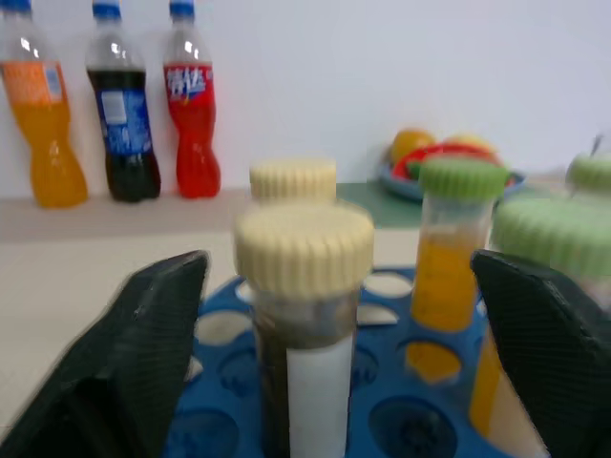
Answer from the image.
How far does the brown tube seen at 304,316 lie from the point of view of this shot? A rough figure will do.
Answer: 9 cm.
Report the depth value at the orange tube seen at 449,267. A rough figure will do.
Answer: 17 cm.
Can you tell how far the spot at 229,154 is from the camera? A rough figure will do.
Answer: 56 cm.
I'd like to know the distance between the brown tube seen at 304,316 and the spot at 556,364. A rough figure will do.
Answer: 5 cm.
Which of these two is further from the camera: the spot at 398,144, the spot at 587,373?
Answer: The spot at 398,144.
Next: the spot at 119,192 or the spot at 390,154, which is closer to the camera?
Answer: The spot at 119,192.
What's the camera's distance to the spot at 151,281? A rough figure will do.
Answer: 7 cm.
